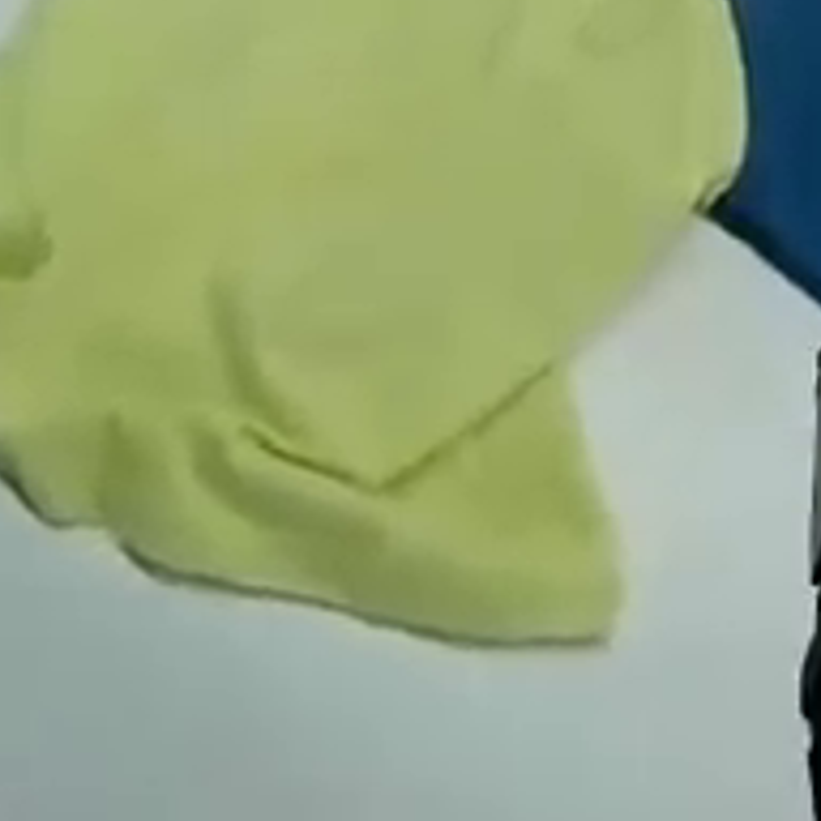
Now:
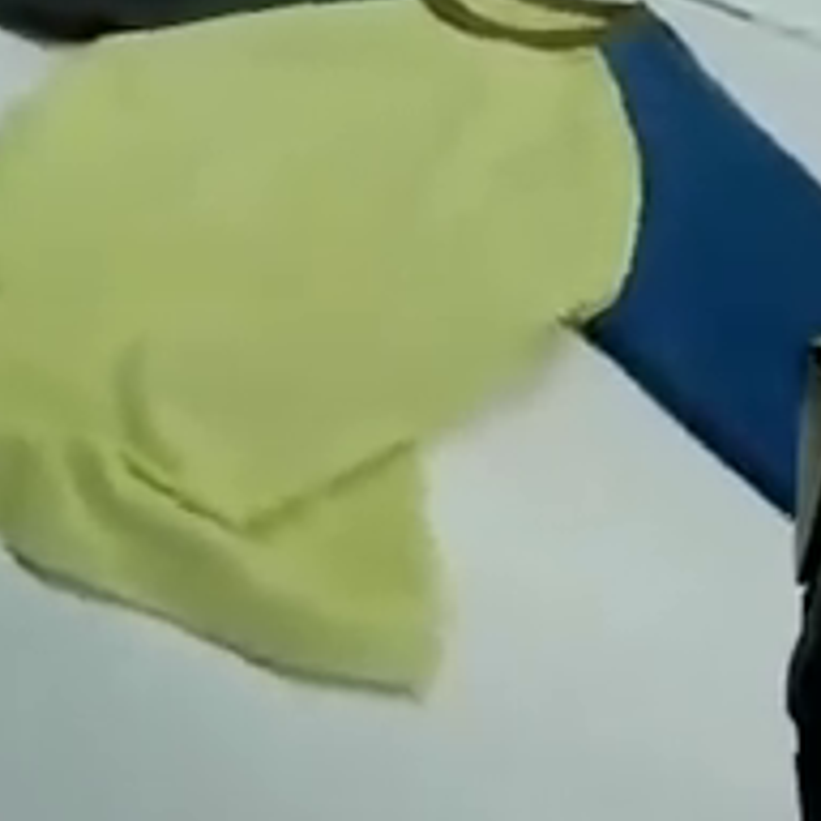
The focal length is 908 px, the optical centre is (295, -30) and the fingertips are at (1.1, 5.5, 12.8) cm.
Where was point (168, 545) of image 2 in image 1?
[305, 521]
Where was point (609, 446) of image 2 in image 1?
[756, 336]
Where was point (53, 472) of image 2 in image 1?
[159, 453]
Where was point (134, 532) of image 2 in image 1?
[265, 511]
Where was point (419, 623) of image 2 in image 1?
[595, 563]
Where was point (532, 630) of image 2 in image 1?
[716, 550]
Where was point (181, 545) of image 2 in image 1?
[319, 518]
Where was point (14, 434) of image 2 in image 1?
[105, 413]
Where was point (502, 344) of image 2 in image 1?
[627, 235]
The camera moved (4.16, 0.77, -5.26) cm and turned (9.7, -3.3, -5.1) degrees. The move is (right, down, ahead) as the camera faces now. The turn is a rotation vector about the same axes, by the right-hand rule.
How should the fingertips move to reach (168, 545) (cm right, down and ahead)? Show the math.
In image 1: (305, 521)
Lens distortion: too large to triangulate
Estimated depth ≈ 25.1 cm
Right of the camera ≈ -4.1 cm
Down from the camera ≈ 18.8 cm
From the fingertips = (right, down, depth) − fingertips = (-4.1, 18.8, 25.1) − (1.1, 5.5, 12.8) = (-5.2, 13.3, 12.3) cm
Would the fingertips close on that exact spot? no
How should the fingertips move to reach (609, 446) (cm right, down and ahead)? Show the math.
In image 1: (756, 336)
Lens distortion: too large to triangulate
Estimated depth ≈ 27.3 cm
Right of the camera ≈ 11.0 cm
Down from the camera ≈ 16.7 cm
From the fingertips = (right, down, depth) − fingertips = (11.0, 16.7, 27.3) − (1.1, 5.5, 12.8) = (9.9, 11.2, 14.5) cm
Would the fingertips close on that exact spot? no
